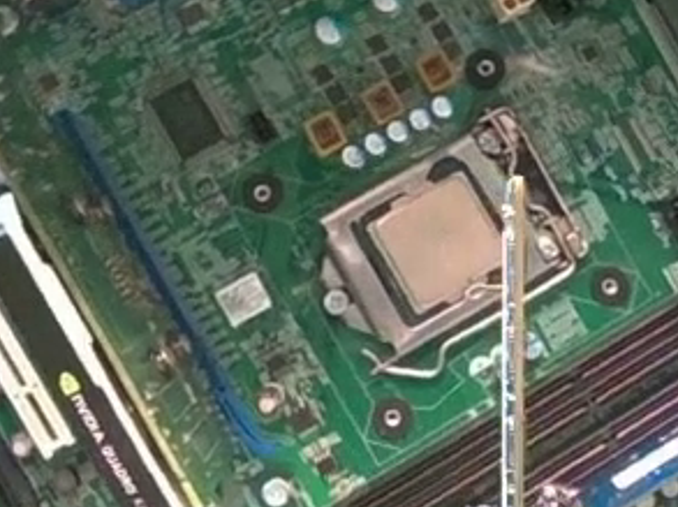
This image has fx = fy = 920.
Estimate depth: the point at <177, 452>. around 20.3cm
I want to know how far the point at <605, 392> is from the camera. around 26.4cm
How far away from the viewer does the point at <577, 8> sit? around 26.7cm
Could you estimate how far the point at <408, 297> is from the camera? around 26.5cm
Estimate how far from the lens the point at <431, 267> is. around 26.3cm
